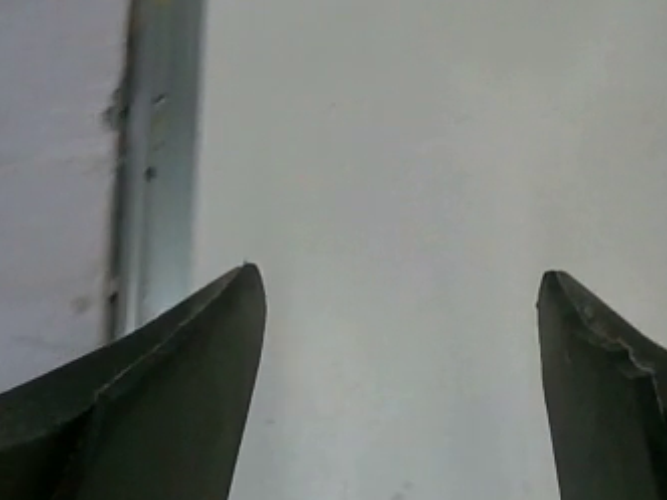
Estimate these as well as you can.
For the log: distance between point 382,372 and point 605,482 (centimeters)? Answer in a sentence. I get 26.7 cm.
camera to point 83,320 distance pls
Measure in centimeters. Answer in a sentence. The camera is 40.1 cm from point 83,320.
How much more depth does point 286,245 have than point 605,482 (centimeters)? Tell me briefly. Around 28.9 cm, I think.
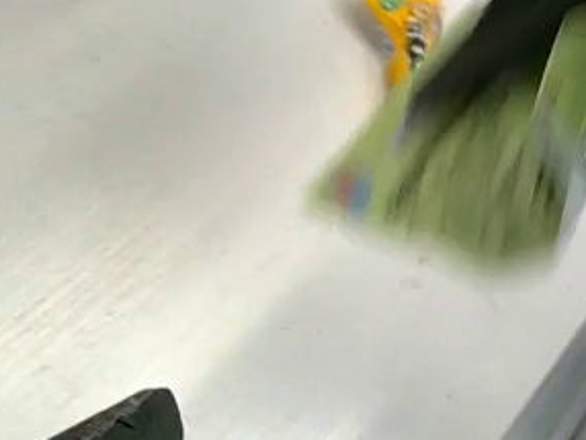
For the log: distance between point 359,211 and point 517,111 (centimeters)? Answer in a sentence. I get 5.2 cm.
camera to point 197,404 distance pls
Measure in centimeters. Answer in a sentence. The camera is 38.8 cm from point 197,404.
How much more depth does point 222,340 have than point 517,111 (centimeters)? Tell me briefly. Around 21.7 cm, I think.
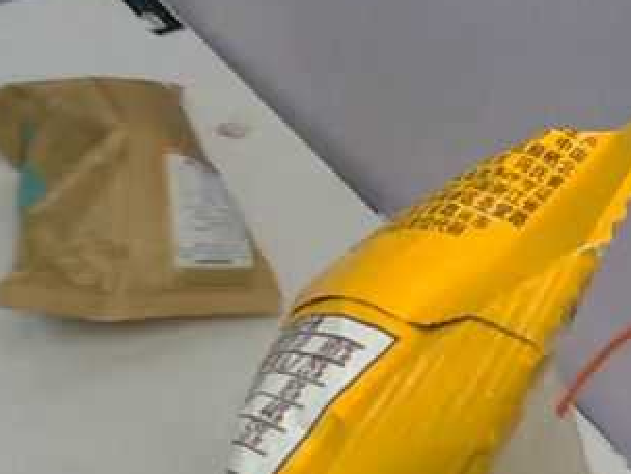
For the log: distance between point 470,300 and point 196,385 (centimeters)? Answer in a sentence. I get 57.4 cm.
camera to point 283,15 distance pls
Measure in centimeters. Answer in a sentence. The camera is 78.6 cm from point 283,15.
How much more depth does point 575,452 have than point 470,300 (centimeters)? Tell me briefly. Around 25.2 cm, I think.
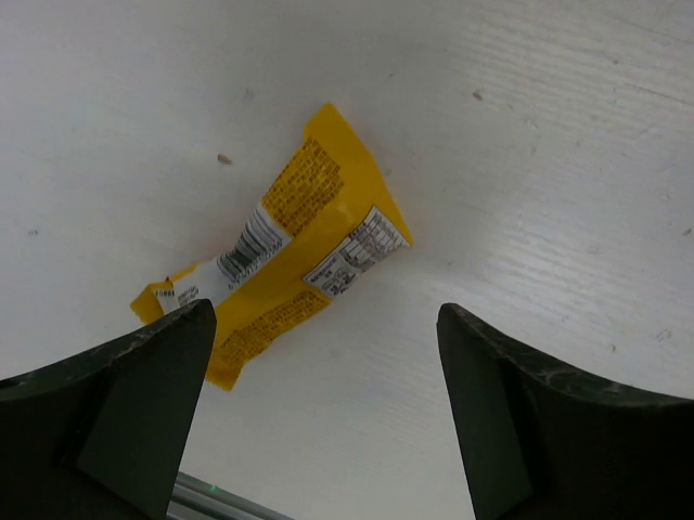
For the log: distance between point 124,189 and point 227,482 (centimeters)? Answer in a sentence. I get 19.1 cm.
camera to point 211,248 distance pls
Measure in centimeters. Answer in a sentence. The camera is 20.4 cm from point 211,248.
